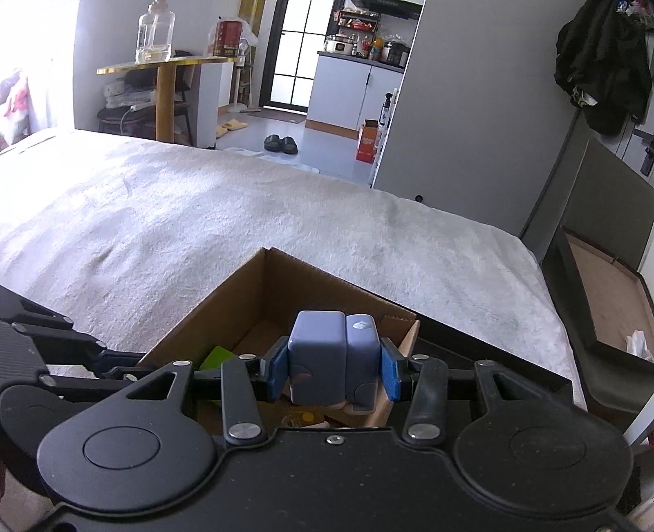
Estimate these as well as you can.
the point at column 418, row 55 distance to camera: 1115 millimeters
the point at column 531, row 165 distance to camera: 1267 millimeters
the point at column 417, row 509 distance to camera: 36 millimeters
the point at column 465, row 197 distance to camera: 1477 millimeters
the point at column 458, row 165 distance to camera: 1390 millimeters
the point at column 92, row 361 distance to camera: 120 millimeters
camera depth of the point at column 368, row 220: 555 millimeters
